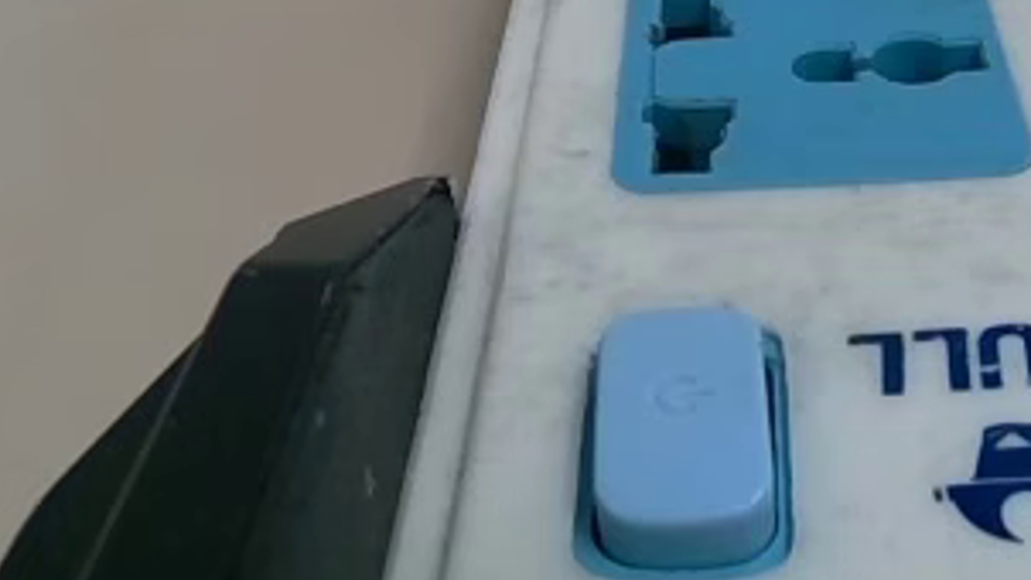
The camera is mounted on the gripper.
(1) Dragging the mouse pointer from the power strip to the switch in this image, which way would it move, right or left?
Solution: left
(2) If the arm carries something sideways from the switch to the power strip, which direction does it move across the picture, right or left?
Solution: right
